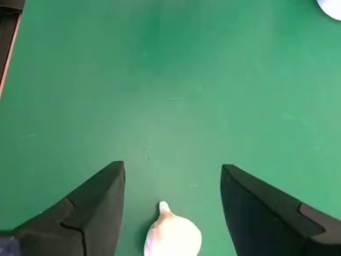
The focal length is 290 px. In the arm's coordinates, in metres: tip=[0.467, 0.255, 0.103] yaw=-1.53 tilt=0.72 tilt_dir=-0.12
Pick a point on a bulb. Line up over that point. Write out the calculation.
Bulb: at (172, 239)
Going straight down, the gripper lands at: (144, 198)
Offset right in the picture ≈ 0.014 m
Offset up in the picture ≈ -0.027 m
Picture right, in the arm's axes = (cos(yaw), sin(yaw)) = (cos(-1.53), sin(-1.53)) = (0.041, -0.999)
Picture up, in the arm's axes = (-sin(yaw), cos(yaw)) = (0.999, 0.041)
Move = offset right * picture right + offset up * picture up = 0.014 * (0.041, -0.999) + (-0.027) * (0.999, 0.041) = (-0.026, -0.015) m
Target = tip + move = (0.467, 0.255) + (-0.026, -0.015) = (0.441, 0.240) m
Distance to move = sqrt((-0.026)^2 + (-0.015)^2) = 0.030 m
Already lined up (within 0.02 m)? 0.030 >= 0.02, so no
